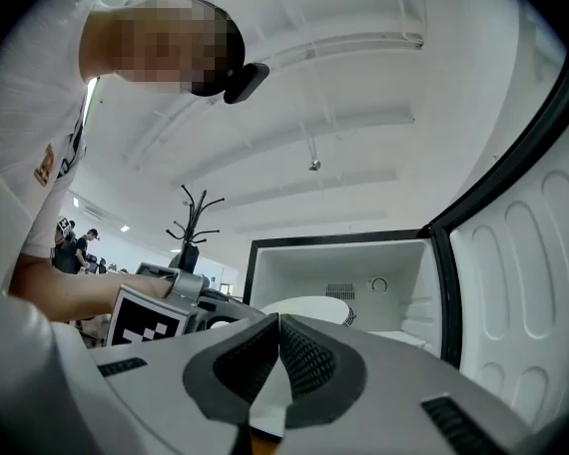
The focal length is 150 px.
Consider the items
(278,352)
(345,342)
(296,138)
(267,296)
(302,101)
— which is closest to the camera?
(345,342)

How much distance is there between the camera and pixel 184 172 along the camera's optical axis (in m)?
3.725

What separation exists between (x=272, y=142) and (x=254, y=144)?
0.401m

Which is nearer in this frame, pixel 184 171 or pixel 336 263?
pixel 336 263

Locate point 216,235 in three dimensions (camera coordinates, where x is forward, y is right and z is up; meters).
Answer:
(6.094, -2.936, -0.340)

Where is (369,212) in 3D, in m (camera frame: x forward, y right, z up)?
(4.305, 2.612, 0.501)

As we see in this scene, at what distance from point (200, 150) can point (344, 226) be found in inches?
183.10

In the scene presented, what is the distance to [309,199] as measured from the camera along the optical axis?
4265mm

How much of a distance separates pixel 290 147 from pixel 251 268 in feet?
10.653

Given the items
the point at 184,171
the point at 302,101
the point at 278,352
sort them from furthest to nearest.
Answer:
the point at 184,171 > the point at 302,101 > the point at 278,352

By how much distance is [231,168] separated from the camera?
3630 millimetres

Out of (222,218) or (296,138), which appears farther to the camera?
(222,218)

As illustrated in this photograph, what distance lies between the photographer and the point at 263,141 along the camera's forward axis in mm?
2962

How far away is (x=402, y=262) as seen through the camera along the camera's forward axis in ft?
1.106

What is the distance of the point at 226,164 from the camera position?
133.84 inches

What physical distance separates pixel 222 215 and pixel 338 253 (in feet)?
18.395

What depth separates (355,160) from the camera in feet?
10.033

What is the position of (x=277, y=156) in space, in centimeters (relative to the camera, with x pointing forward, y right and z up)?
(325.8, -16.0, 161.8)

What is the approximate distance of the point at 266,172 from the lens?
145.40 inches

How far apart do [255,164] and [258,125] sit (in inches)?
38.74

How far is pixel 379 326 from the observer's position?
0.354m

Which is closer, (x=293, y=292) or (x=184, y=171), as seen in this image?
(x=293, y=292)

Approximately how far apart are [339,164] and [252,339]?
3724 mm
